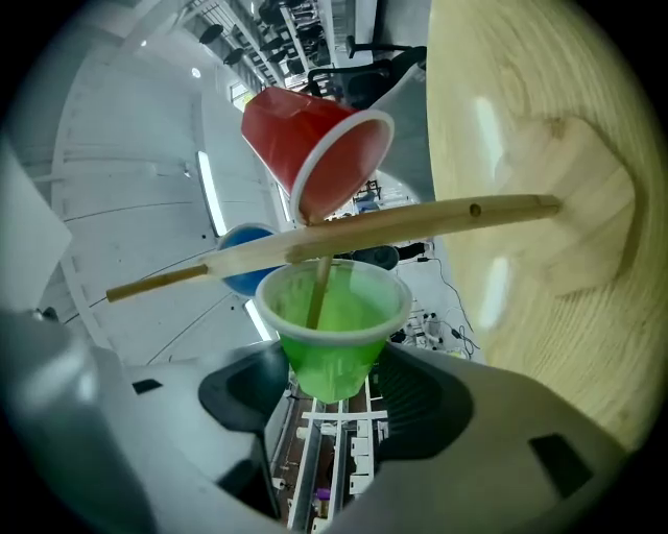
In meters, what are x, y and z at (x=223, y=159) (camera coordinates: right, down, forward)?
(-1.958, -1.926, 2.227)

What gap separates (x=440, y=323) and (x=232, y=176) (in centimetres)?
406.7

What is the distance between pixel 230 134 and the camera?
7.476 feet

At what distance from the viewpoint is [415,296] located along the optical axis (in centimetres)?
235.0

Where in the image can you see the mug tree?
(418,221)

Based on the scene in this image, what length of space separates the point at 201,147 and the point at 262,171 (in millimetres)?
2401

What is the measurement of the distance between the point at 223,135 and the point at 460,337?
4.61 meters

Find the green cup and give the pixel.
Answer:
(332,313)

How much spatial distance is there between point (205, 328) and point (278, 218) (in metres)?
3.26

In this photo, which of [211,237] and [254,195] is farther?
[254,195]

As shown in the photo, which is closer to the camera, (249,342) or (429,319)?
(429,319)

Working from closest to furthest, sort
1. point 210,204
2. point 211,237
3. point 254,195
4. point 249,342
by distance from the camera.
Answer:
1. point 210,204
2. point 211,237
3. point 249,342
4. point 254,195

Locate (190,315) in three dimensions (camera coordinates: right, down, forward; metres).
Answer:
(-1.773, 0.644, 1.544)

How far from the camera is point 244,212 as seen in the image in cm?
290.8

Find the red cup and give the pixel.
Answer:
(313, 146)

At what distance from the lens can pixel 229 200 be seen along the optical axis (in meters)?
2.45

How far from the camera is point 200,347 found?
157.8 centimetres

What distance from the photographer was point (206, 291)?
1.86 meters

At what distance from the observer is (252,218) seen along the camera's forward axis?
124.65 inches

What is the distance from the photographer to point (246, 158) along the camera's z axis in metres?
2.93
